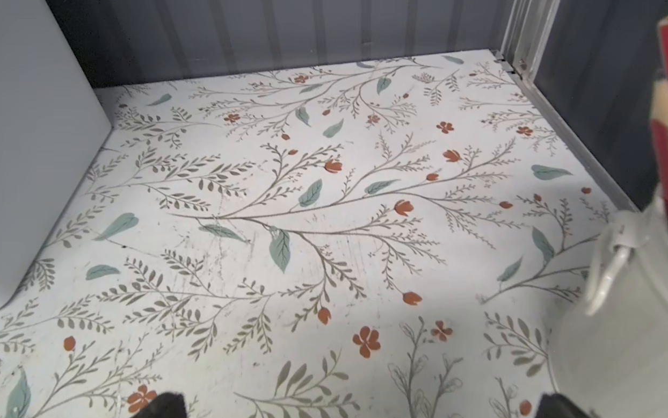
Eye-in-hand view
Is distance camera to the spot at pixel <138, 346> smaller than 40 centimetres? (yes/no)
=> yes
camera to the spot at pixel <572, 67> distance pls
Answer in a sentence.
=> From where the picture was taken, the spot at pixel <572, 67> is about 38.3 centimetres away.
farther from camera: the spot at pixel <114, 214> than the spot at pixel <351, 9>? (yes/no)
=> no
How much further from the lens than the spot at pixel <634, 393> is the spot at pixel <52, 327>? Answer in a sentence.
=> The difference in camera distance, the spot at pixel <52, 327> minus the spot at pixel <634, 393>, is 10.2 centimetres.
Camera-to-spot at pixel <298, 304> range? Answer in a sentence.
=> The spot at pixel <298, 304> is at a depth of 23.6 centimetres.
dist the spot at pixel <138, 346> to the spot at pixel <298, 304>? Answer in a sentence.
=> Measured point to point, the spot at pixel <138, 346> and the spot at pixel <298, 304> are 9.5 centimetres apart.
